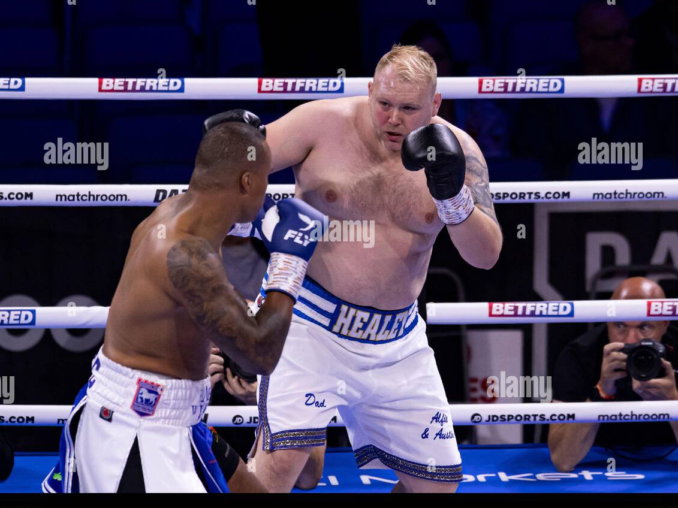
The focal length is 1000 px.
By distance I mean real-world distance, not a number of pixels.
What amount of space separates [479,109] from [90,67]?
211 cm

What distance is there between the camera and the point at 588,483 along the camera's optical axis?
3.43 m

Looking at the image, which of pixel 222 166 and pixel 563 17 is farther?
pixel 563 17

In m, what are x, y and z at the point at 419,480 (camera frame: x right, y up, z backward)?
(0.24, -0.68, -3.00)

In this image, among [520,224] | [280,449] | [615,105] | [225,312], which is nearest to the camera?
[225,312]

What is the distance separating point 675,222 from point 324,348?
1.95 m

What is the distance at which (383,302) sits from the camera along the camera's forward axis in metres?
3.00

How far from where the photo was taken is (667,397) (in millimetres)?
3563

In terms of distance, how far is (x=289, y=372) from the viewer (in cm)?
293

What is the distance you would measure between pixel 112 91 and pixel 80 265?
37.1 inches

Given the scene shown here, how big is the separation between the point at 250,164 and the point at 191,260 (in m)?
0.30

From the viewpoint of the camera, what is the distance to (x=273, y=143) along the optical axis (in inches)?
117

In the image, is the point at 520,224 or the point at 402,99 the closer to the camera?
the point at 402,99

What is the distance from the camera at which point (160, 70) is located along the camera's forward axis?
4148mm

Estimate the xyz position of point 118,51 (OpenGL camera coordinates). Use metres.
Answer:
(-1.19, 1.10, -5.42)

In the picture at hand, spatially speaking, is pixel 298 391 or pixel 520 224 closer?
pixel 298 391

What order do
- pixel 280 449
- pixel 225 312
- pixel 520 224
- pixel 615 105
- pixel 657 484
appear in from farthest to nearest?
pixel 615 105 > pixel 520 224 > pixel 657 484 > pixel 280 449 > pixel 225 312

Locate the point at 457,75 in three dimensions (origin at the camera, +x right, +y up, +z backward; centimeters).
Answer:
(58, 87, -486)

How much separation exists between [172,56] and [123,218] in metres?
1.68

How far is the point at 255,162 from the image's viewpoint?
2.50m

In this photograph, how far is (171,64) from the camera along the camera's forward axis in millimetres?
5286

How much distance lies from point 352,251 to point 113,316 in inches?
31.5

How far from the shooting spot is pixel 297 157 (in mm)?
3024
